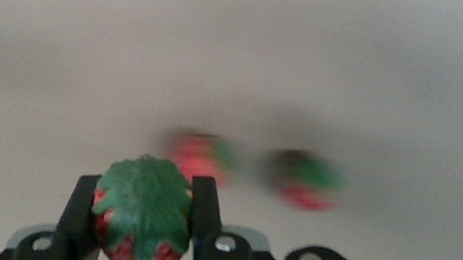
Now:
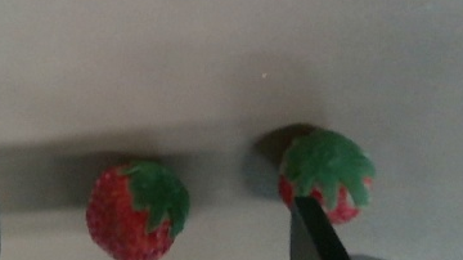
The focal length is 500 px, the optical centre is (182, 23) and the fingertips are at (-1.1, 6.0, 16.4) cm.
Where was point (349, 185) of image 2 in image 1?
[319, 187]
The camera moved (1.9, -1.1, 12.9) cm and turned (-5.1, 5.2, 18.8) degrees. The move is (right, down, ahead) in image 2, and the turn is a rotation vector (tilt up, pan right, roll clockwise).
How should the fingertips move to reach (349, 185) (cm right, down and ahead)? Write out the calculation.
Match in image 1: (319, 187)
Lens distortion: small
With the camera's turn undone = (319, 187) rotated by (5.1, -5.2, -18.8) degrees = (306, 94)
Shift in y = 94 − 185 = -91 px
Pixels from centre = 94 − 23 = 71 px
Depth = (focal length × move down − pixels from centre × move ahead) / shift = (500 × (-1.1) − 71 × 12.9) / (-91) = (-550 − 915.9) / (-91) = -1465.9 / (-91) = 16.1 cm
Right of the camera = (x − centre x) × depth / focal length = (349 − 182) × 16.1 / 500 = 5.4 cm
Down from the camera = (y − centre y) × depth / focal length = (185 − 23) × 16.1 / 500 = 5.2 cm
From the fingertips = (right, down, depth) − fingertips = (5.4, 5.2, 16.1) − (-1.1, 6.0, 16.4) = (6.5, -0.8, -0.3) cm
Would the fingertips close on that exact spot? no
